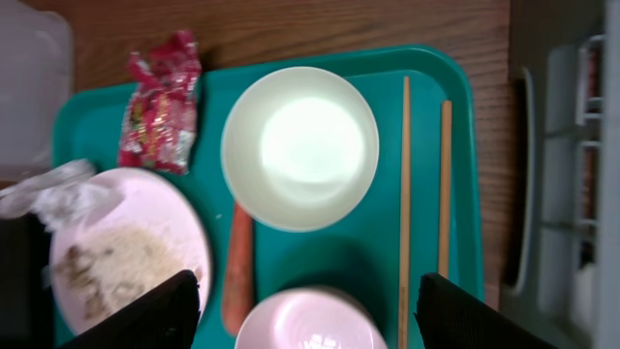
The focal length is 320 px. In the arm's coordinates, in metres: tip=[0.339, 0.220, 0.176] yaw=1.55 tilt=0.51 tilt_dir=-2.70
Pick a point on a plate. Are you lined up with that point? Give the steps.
Plate: pixel (153, 212)
Where the gripper would land: (358, 219)
Gap right in the picture: about -0.198 m
Gap up in the picture: about 0.001 m
Picture right, in the arm's axes = (cos(yaw), sin(yaw)) = (cos(1.55), sin(1.55)) = (0.021, 1.000)
Picture up, in the arm's axes = (-sin(yaw), cos(yaw)) = (-1.000, 0.021)
Move = gap right * picture right + gap up * picture up = -0.198 * (0.021, 1.000) + 0.001 * (-1.000, 0.021) = (-0.005, -0.198) m
Target = tip + move = (0.339, 0.220) + (-0.005, -0.198) = (0.334, 0.022) m
Distance to move = sqrt((-0.005)^2 + (-0.198)^2) = 0.198 m
Lined up (within 0.02 m)? 0.198 >= 0.02, so no
